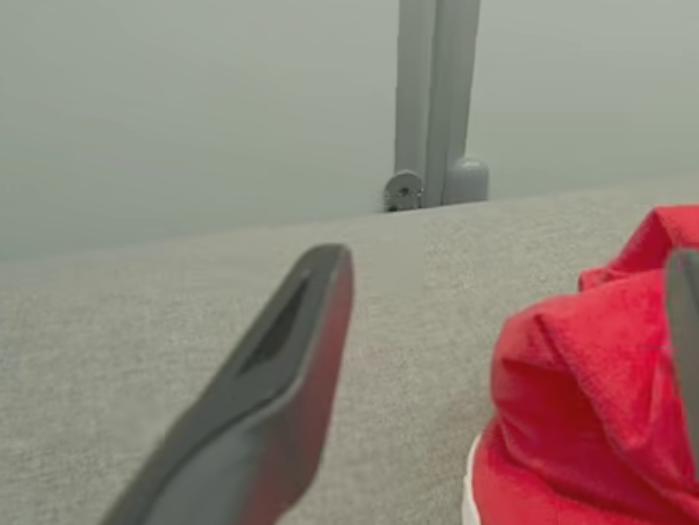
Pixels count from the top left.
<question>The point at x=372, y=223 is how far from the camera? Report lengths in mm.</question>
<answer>411 mm</answer>
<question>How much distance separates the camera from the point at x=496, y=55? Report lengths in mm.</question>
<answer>683 mm</answer>
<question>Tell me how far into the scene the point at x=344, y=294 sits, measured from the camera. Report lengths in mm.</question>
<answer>102 mm</answer>
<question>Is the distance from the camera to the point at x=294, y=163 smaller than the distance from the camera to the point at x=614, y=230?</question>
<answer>No</answer>
